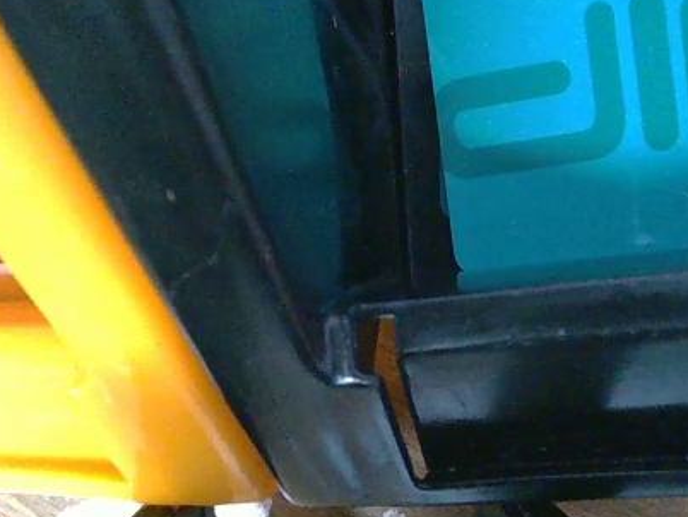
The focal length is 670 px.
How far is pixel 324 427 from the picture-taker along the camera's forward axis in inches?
2.46

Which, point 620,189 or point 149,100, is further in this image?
point 620,189

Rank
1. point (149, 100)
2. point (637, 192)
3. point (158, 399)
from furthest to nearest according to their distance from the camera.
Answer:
point (637, 192) → point (158, 399) → point (149, 100)

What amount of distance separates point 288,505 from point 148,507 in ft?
0.10

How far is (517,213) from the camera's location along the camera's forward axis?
9.0 cm

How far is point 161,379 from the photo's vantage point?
0.195ft

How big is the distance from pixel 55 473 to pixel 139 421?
0.063 feet

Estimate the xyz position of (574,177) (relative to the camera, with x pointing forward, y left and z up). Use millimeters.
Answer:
(88, -30, 11)

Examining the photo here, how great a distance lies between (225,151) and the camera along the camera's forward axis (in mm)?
46

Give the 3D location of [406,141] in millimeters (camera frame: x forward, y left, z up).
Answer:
(95, -9, 17)

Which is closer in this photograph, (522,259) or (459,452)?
(459,452)

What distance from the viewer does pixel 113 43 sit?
39mm

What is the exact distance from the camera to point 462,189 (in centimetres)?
9.1

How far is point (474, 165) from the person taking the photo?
9.1cm

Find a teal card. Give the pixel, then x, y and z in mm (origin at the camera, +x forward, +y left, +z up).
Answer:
(651, 91), at (86, -39, 21)

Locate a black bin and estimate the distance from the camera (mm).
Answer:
[615,382], 57 mm

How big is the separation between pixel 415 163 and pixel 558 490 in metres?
0.05

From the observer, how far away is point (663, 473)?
61 mm
